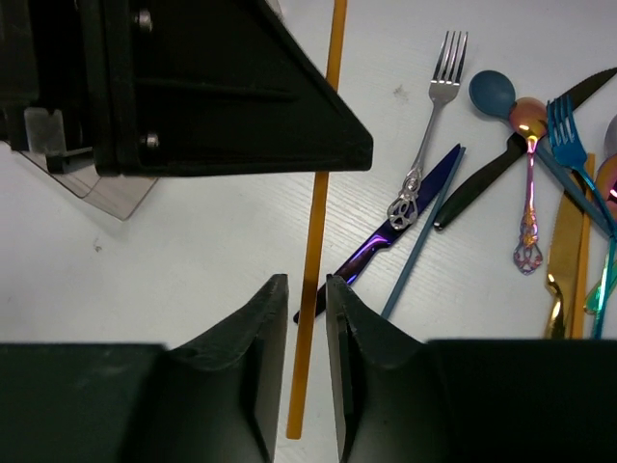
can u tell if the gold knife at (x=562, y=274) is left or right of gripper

Confirmed: right.

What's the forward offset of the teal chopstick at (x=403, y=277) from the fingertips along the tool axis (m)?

0.092 meters from the fingertips.

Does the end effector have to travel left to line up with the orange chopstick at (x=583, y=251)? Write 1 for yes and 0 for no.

0

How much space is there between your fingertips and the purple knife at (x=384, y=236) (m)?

0.188 meters away.

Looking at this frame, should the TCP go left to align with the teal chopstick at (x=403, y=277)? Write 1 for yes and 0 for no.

0

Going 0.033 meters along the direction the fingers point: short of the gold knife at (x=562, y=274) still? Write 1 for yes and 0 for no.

1

